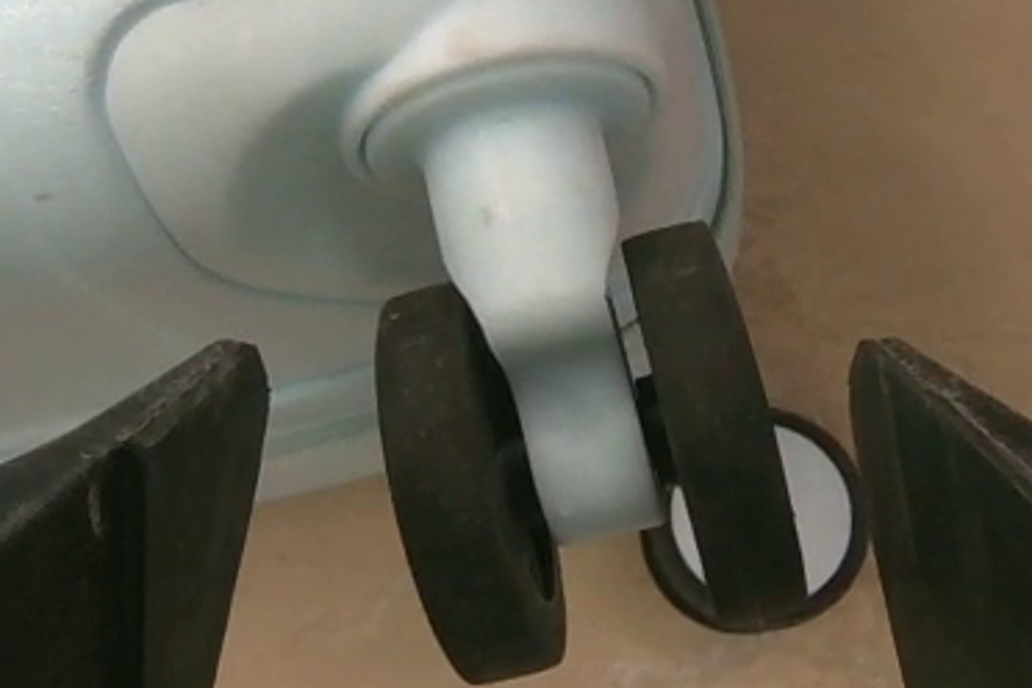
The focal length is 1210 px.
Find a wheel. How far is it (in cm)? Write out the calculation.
Position in the image: (475, 484)
Edge pixels: (405, 296), (517, 674)
Size in pixels = sqrt((517 - 405)**2 + (674 - 296)**2) = 394 px
Physical size ~ 5.0 cm
Depth = focal length * physical size / size in pixels = 1210 * 5.0 / 394 = 15.4 cm
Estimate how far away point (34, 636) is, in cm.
8.6
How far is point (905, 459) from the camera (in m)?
0.127
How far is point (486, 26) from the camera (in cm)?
14.7
